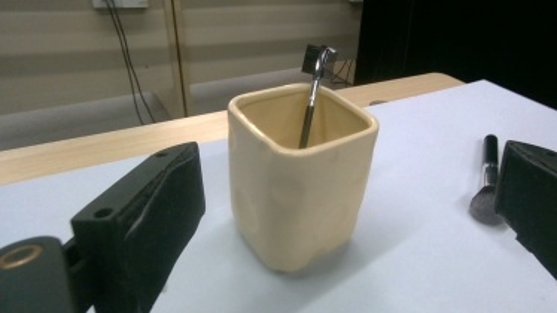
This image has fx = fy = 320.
The depth of the cup at <301, 179> is 18cm.
The cup at <301, 179> is approximately 10cm in width.
